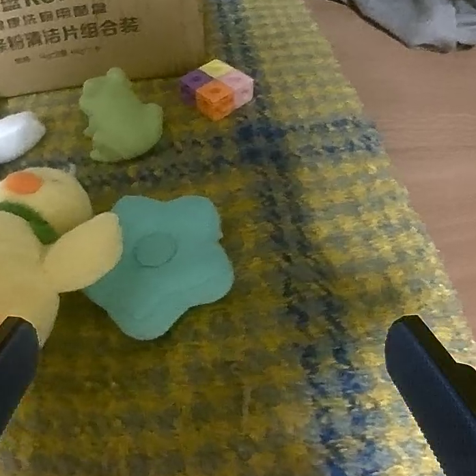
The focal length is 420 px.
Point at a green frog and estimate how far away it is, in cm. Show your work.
Location: (123, 126)
Edges: (88, 119), (160, 106)
Size in pixels = √((160 - 88)² + (119 - 106)²) = 73 px
Actual size ≈ 4.9 cm
Depth = focal length · actual size / size in pixels = 420 · 4.9 / 73 = 28.2 cm
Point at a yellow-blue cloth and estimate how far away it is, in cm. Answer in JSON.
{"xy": [244, 458], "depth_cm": 15.8}
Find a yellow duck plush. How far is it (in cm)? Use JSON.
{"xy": [39, 242], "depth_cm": 17.9}
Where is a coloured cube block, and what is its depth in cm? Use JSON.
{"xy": [214, 98], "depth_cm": 28.5}
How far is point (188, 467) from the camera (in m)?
0.16
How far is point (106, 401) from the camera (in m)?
0.18
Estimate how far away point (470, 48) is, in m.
0.38
